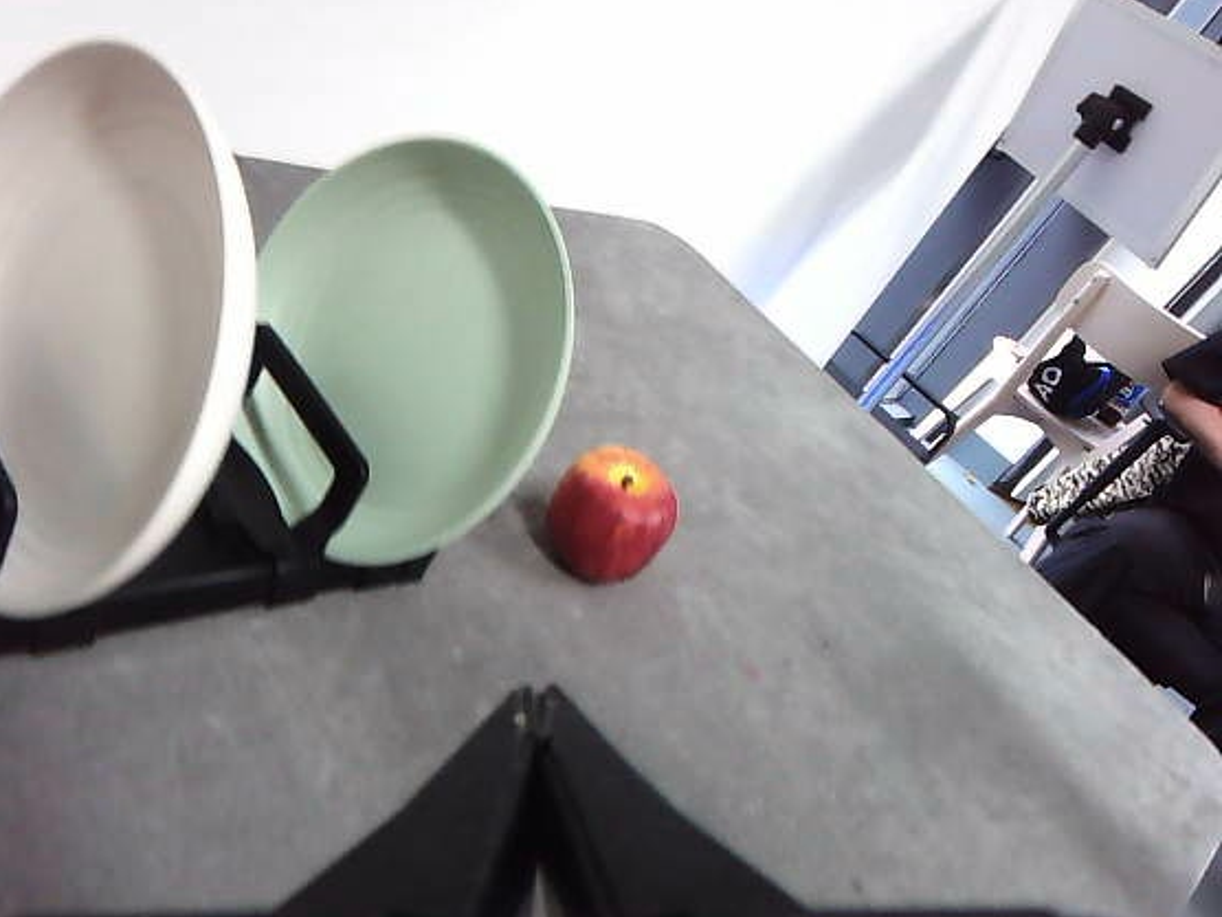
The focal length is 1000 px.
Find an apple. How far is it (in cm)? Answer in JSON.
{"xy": [614, 506], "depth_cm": 55.5}
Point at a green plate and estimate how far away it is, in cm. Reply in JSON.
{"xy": [414, 273], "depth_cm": 48.8}
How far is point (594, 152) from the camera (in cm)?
104.2
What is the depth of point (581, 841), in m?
0.09
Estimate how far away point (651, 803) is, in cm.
9.7
